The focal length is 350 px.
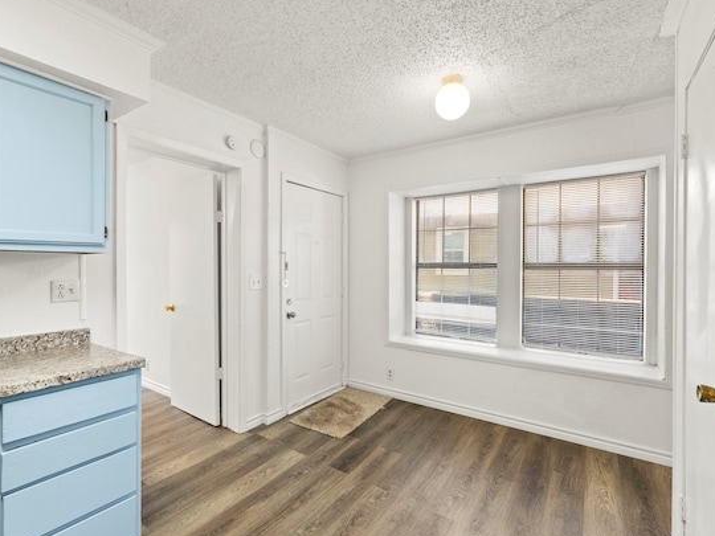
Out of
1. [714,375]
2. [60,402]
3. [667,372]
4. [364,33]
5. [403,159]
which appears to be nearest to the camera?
[714,375]

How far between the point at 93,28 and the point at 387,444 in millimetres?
2996

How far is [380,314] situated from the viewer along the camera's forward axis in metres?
3.59

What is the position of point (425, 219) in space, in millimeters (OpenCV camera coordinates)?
(740, -525, 3695)

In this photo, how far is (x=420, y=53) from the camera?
1.85m

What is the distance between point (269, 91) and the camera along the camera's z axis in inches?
92.5

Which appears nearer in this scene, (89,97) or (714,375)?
(714,375)

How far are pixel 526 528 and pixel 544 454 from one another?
818 mm

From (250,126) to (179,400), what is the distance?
249cm

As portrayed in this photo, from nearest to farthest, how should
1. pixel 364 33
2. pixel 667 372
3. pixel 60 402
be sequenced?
pixel 60 402, pixel 364 33, pixel 667 372

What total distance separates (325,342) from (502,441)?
1.82 meters

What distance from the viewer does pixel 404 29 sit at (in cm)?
167

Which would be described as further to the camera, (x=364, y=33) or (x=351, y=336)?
(x=351, y=336)

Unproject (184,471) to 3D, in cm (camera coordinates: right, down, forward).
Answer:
(-110, 130, 231)

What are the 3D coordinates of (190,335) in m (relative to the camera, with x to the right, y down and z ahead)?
(-1.45, 0.59, 3.12)

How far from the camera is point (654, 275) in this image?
98.8 inches

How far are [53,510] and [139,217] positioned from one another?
9.59 feet

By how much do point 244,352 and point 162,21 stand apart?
2.18m

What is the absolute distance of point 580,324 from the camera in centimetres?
285

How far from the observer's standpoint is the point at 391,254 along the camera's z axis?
11.6 feet

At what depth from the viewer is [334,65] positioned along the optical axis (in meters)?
2.00

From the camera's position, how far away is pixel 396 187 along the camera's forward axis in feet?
11.4

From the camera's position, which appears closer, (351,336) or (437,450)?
(437,450)
